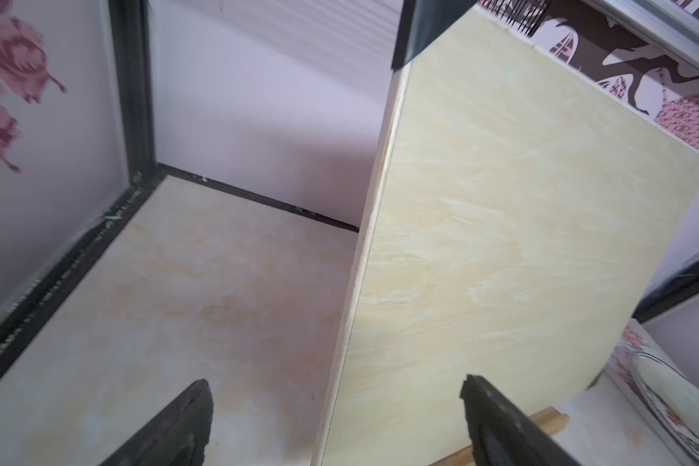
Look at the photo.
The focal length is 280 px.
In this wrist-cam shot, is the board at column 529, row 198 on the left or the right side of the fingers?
right
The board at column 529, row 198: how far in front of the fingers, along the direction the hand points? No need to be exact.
approx. 11 cm
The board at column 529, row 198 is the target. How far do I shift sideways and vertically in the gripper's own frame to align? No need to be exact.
13 cm to the right; 3 cm up
